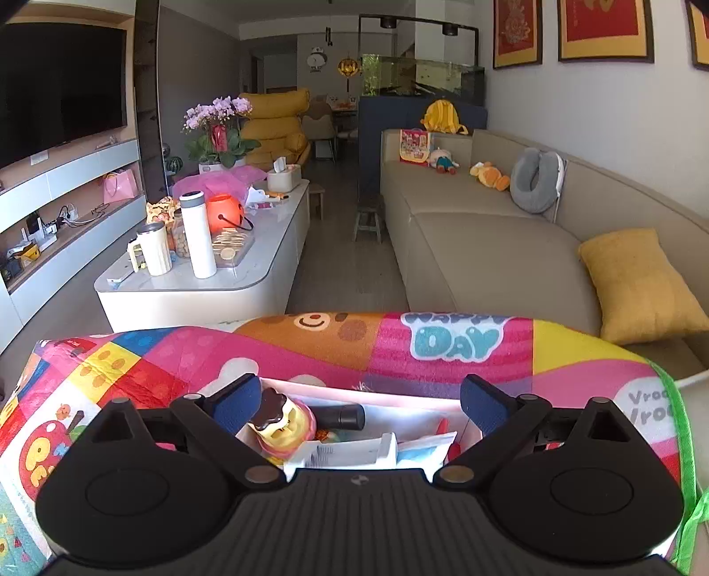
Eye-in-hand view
The white bottle at 198,235 vs the beige sofa at 488,248: is the first one farther from the camera? Reply YES or NO. NO
Would you say the spot at pixel 409,304 or the box at 399,401 is farther from the camera? the spot at pixel 409,304
How far does the white low table at 191,288 lie from the point of view of this shot? Use centimeters. Roughly is fine. It's about 75 centimetres away.
Need depth of the dark cylinder at 341,417 from the camera. Use centimeters. Roughly is fine. 26 centimetres.
What is the distance between the camera and the yellow toy at 282,423? Use centimeters. Roughly is fine. The camera is 23 centimetres from the yellow toy at 282,423.
What is the depth value of the yellow cushion at 638,284? Use centimeters. Roughly is fine. 47 centimetres.
depth check: the spot at pixel 617,435 vs the spot at pixel 305,25, which is farther The spot at pixel 305,25 is further away.
